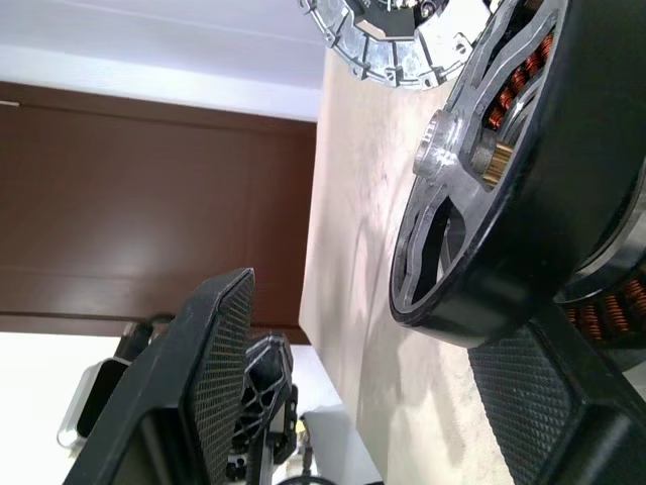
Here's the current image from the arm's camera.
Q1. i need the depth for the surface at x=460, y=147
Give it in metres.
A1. 0.091

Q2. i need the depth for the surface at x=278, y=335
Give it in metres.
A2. 0.176

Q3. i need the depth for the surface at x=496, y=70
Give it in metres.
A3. 0.096

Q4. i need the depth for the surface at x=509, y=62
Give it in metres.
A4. 0.094

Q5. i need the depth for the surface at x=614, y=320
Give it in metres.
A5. 0.078

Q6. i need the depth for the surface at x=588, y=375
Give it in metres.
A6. 0.060

